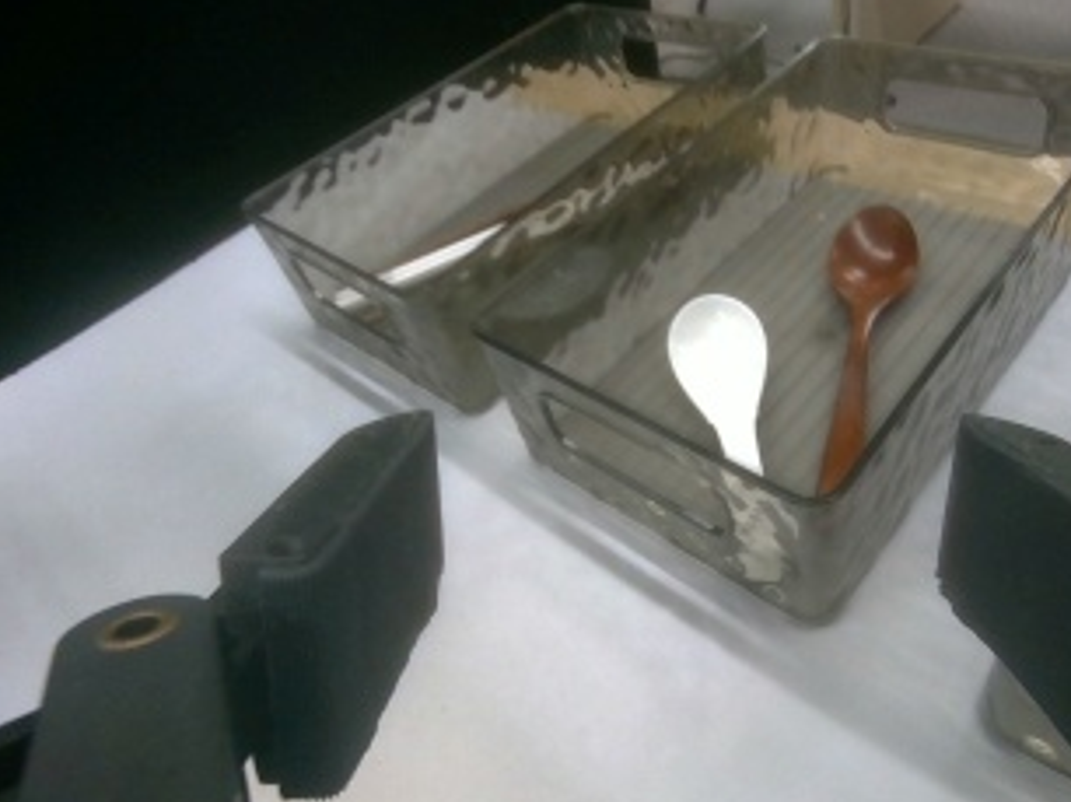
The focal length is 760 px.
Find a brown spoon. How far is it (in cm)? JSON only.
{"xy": [869, 271], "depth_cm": 34.8}
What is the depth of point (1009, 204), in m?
0.383
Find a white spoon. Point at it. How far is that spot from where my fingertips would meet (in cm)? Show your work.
Where the fingertips would meet: pixel (682, 451), depth ~ 11.2 cm
White spoon: pixel (715, 358), depth ~ 32.9 cm
Forward = object depth - fingertip depth = 32.9 - 11.2 = 21.7 cm
Right of the fingertips ~ 3.2 cm
Down from the fingertips ~ -2.7 cm
Straight-line distance = sqrt(forward**2 + right**2 + down**2) = sqrt(21.7**2 + 3.2**2 + (-2.7)**2) = 22.1 cm
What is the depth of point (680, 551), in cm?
29.1
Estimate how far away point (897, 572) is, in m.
0.269
